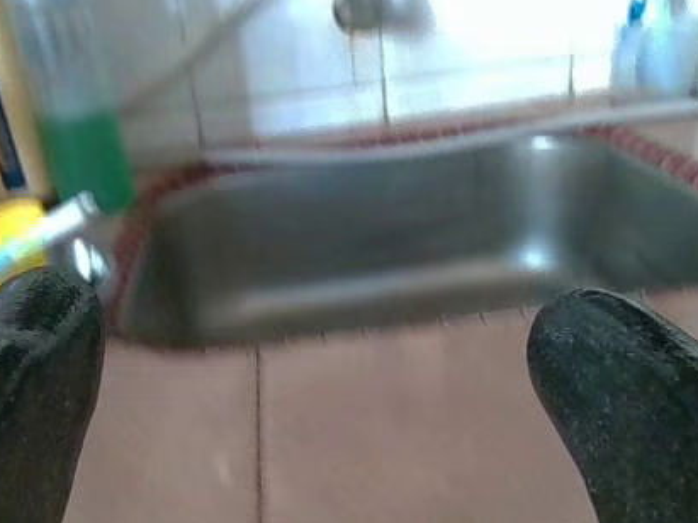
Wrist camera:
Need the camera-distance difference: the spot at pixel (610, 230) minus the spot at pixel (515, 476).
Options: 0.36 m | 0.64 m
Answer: 0.36 m
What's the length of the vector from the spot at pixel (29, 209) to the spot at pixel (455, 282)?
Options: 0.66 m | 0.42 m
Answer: 0.42 m
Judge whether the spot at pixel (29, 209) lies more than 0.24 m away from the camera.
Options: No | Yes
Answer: Yes
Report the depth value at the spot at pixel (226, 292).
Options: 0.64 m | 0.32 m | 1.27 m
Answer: 0.64 m
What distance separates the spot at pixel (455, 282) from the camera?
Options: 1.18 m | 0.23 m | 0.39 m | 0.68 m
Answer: 0.68 m
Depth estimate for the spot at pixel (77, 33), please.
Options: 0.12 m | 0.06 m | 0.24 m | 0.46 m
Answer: 0.46 m
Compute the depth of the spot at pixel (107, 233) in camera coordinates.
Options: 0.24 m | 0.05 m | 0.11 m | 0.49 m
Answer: 0.49 m
